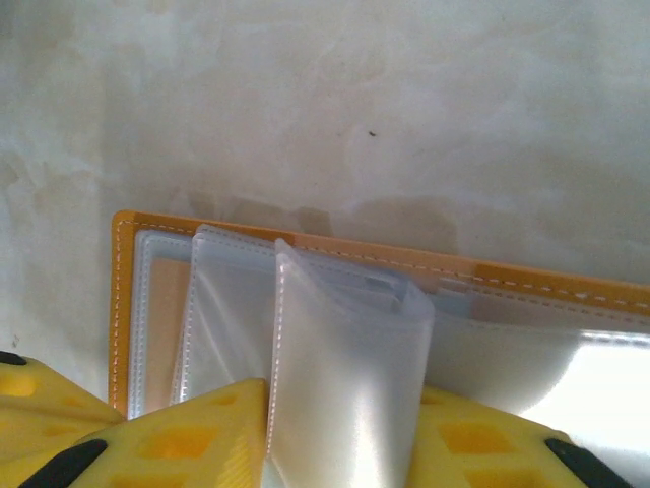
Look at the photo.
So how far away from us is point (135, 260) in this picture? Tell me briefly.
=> Around 12 centimeters.
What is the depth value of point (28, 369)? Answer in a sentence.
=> It's 10 centimeters away.
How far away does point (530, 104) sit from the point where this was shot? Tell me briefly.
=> Around 8 centimeters.
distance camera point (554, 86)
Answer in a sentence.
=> It's 8 centimeters away.
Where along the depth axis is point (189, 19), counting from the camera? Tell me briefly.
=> 11 centimeters, roughly.
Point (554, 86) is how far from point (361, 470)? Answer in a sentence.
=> My estimate is 8 centimeters.
